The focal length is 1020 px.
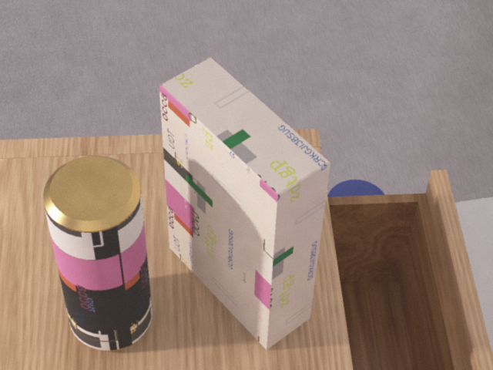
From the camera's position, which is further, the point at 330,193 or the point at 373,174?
the point at 373,174

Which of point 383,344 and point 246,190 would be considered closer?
point 246,190

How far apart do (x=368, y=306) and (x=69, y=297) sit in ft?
1.062

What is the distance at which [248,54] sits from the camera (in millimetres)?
2263

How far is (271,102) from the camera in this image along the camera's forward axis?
2.172 m

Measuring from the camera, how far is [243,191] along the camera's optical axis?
55.6cm

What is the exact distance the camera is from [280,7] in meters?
2.363

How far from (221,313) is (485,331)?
0.177m

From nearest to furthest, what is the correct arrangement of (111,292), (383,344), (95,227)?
(95,227)
(111,292)
(383,344)

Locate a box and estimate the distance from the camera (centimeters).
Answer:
[242, 200], 56.2 centimeters

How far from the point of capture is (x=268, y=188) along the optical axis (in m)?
0.530

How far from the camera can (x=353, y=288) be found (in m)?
0.864

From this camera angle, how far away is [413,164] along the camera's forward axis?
2.072m

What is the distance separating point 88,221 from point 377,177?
1.546 metres

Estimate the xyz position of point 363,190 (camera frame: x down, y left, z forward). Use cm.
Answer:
(0.6, -11.7, 102.9)

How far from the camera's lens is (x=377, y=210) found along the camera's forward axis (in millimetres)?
790

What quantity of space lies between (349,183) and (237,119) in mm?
490

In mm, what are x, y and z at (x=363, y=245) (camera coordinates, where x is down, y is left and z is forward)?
(49, -95, 825)
